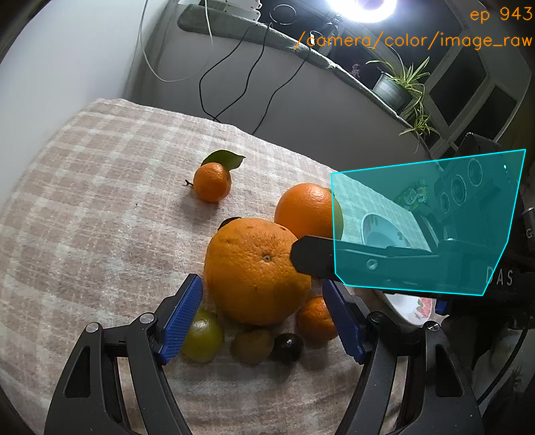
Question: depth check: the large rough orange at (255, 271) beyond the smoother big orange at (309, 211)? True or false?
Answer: false

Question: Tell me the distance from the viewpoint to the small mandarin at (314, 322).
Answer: 13.5 cm

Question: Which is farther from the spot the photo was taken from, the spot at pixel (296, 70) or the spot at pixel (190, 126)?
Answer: the spot at pixel (296, 70)

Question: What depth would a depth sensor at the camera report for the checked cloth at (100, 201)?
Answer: 13.5 cm

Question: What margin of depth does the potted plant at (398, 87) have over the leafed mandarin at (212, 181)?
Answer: 32.6 cm

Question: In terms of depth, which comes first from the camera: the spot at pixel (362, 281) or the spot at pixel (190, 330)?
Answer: the spot at pixel (362, 281)

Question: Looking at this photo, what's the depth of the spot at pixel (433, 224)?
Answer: 91.9 cm

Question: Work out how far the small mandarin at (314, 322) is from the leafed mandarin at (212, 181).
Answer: 14.2 cm

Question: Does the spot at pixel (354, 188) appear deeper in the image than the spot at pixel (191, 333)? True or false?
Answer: true

